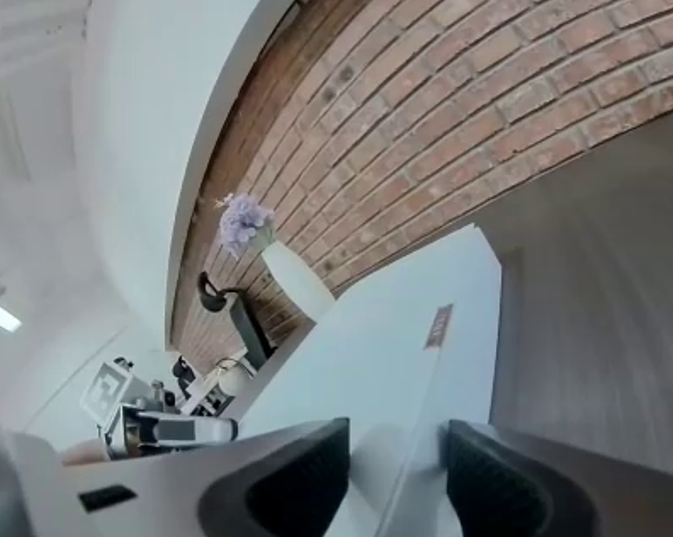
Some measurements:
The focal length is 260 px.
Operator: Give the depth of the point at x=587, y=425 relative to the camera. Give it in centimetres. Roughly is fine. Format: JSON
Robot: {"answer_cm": 8}
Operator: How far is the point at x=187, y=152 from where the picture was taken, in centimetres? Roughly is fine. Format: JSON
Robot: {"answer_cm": 83}
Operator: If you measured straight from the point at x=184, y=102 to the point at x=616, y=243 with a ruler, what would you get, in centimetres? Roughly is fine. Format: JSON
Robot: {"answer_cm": 106}
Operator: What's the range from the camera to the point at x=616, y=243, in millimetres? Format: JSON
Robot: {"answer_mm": 148}
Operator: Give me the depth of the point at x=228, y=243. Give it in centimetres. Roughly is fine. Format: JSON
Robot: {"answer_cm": 51}
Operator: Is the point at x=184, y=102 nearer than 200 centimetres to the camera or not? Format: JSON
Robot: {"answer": true}
